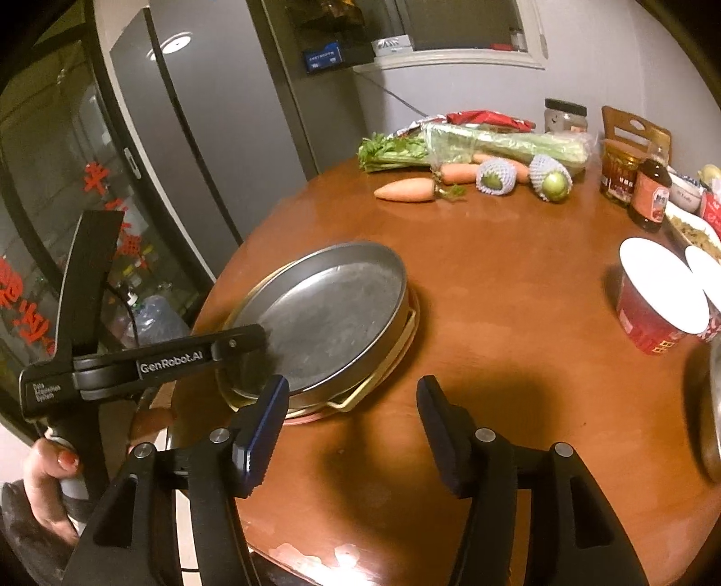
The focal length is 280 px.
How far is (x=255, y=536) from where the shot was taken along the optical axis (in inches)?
4.86

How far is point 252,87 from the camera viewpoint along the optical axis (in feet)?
2.020

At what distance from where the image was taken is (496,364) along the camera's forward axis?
0.567 ft

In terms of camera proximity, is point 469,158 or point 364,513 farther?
point 469,158

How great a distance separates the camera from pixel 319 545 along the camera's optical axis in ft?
0.384

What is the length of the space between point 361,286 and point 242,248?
25.5cm

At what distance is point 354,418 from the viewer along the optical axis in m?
0.172

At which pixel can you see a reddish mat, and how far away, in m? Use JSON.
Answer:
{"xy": [311, 417], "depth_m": 0.153}

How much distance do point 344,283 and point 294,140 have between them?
30.16 inches

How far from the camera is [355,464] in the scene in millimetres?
151

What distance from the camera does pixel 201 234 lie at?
127.9 cm

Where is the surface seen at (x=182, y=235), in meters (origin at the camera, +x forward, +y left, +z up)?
(1.333, 0.992, 0.421)

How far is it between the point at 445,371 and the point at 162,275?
1.749 meters

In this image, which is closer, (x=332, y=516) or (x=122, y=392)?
(x=122, y=392)

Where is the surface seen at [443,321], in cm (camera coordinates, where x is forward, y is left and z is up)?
(20.9, -6.9, -1.0)

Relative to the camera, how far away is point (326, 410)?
15.3cm

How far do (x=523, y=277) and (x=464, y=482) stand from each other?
0.215 metres

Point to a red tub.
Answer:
(654, 311)

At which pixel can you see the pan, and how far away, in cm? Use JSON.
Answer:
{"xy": [325, 311], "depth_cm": 19.9}

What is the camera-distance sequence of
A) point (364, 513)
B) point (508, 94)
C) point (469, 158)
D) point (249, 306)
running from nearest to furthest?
point (364, 513) < point (249, 306) < point (469, 158) < point (508, 94)
